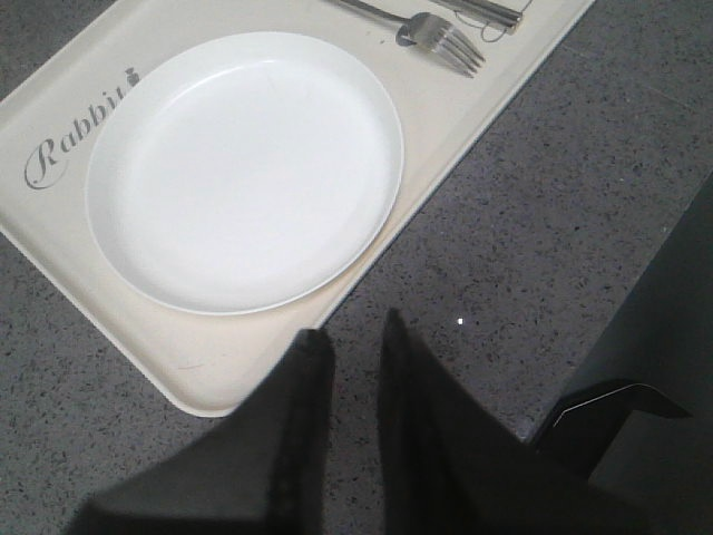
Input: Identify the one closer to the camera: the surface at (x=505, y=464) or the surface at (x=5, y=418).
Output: That's the surface at (x=505, y=464).
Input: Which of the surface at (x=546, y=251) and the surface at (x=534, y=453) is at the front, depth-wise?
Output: The surface at (x=534, y=453) is nearer the lens.
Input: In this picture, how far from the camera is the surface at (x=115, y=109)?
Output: Close to 33.7cm.
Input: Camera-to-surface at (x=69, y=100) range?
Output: Roughly 37.2cm.
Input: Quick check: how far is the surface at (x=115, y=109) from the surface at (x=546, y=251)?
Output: Close to 26.7cm.
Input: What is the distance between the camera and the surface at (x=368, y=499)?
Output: I'd estimate 25.3cm.
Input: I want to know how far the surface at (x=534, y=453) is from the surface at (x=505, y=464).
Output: Just about 0.6cm.
